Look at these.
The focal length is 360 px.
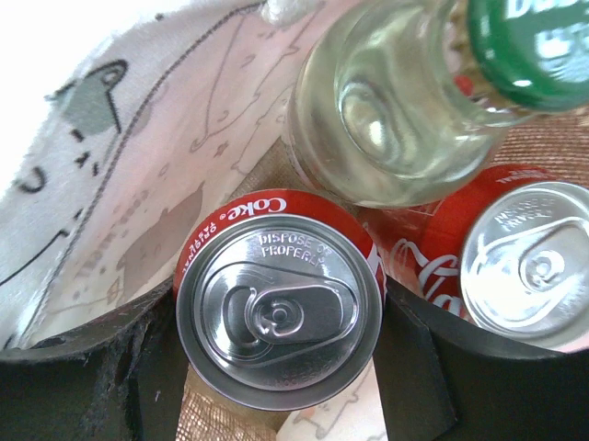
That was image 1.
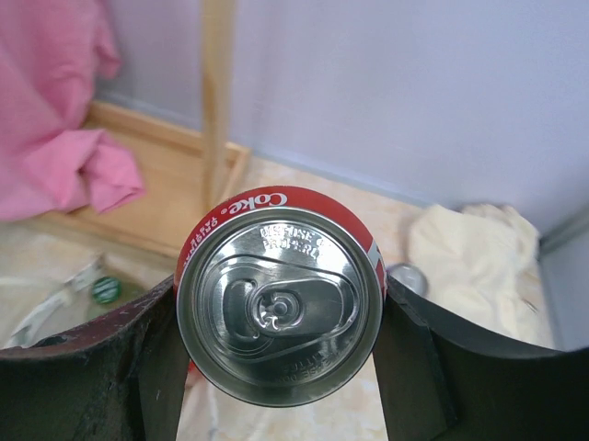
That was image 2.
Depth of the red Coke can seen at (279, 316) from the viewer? Its depth is about 91 mm.
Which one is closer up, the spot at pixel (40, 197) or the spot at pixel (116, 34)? The spot at pixel (40, 197) is the nearer one.
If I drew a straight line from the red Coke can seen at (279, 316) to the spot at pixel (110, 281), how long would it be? It's about 286 mm.
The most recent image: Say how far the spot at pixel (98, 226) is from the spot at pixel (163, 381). It comes to 444 mm.
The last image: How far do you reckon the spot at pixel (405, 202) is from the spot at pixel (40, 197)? My estimate is 596 mm.
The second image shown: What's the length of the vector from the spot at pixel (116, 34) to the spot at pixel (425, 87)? About 501 mm, straight-line.
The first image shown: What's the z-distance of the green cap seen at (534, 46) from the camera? Around 49 mm.
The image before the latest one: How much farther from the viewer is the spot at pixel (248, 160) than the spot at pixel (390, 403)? 91 mm behind.
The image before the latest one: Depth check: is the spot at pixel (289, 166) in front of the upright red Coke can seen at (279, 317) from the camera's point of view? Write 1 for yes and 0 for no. 0
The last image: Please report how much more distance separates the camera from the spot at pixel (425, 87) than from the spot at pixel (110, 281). The gap is 222 mm.
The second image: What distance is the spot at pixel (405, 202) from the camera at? 699 mm from the camera.
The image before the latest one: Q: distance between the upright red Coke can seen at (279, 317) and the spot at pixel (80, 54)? Estimated: 70 mm.
